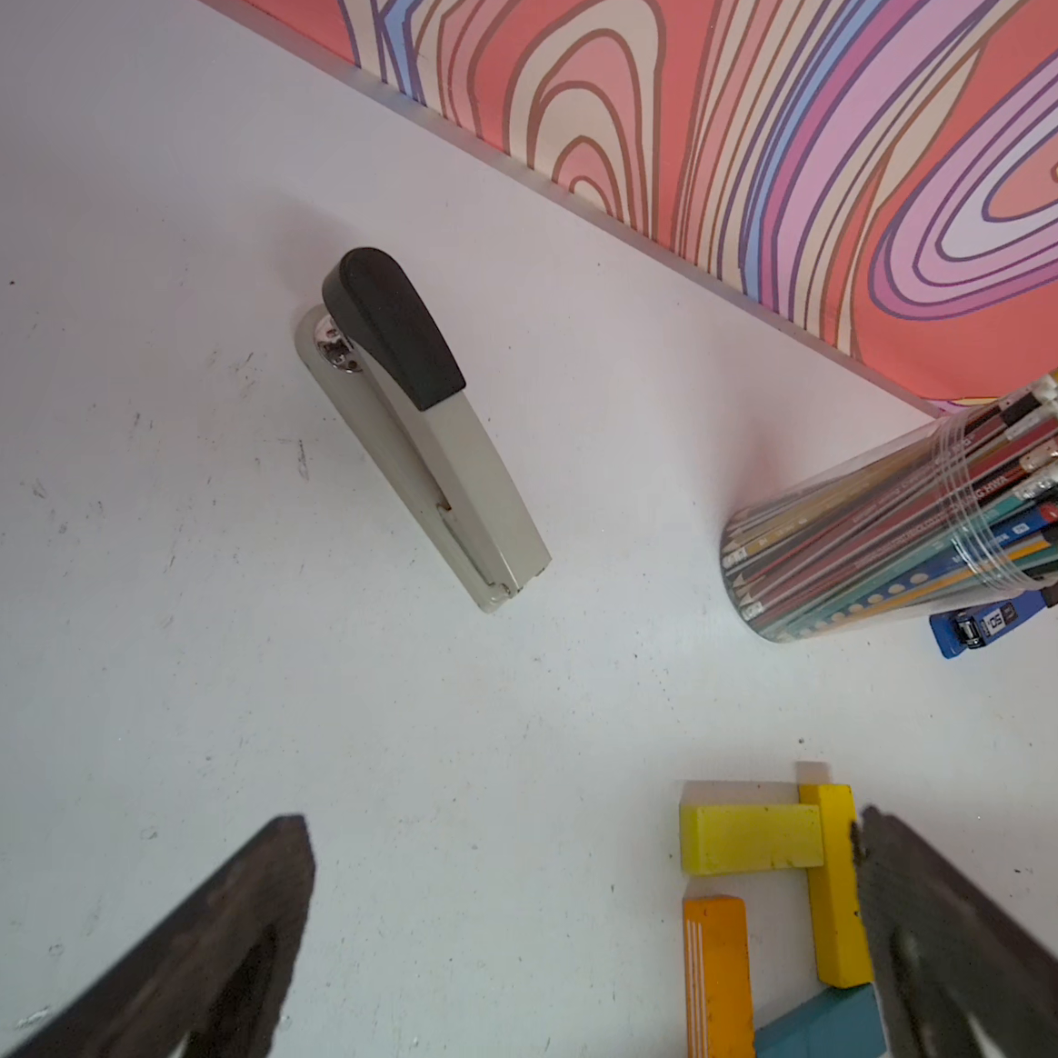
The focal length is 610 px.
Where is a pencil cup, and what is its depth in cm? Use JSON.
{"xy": [881, 540], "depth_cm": 29.0}
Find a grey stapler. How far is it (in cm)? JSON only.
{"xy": [372, 346], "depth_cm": 23.6}
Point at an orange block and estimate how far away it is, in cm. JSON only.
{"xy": [717, 956], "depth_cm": 27.6}
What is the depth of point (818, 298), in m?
0.503
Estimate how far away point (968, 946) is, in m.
0.069
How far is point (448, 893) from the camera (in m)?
0.238
